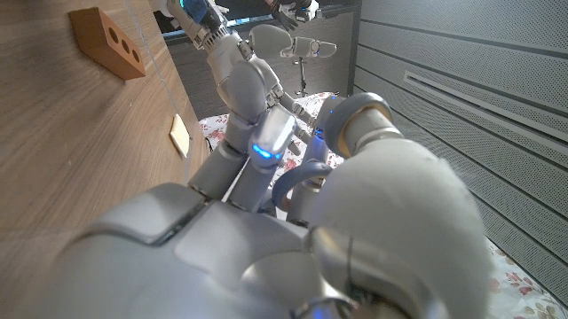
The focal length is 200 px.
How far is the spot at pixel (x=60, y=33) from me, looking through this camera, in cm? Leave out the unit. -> 26.0
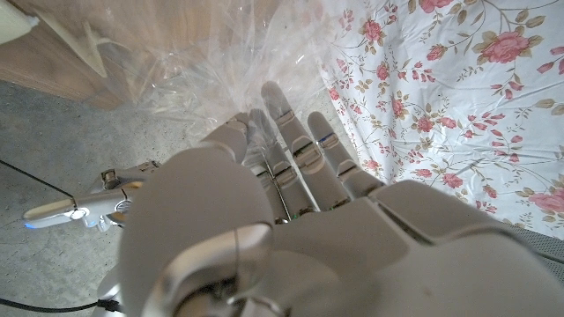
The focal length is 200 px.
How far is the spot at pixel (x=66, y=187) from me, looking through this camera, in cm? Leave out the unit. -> 64.2
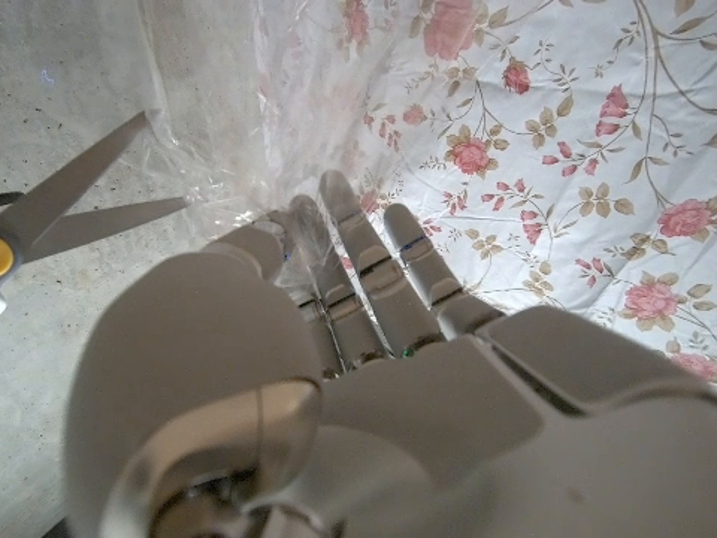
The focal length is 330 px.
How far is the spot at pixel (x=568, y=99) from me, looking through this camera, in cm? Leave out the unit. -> 50.6
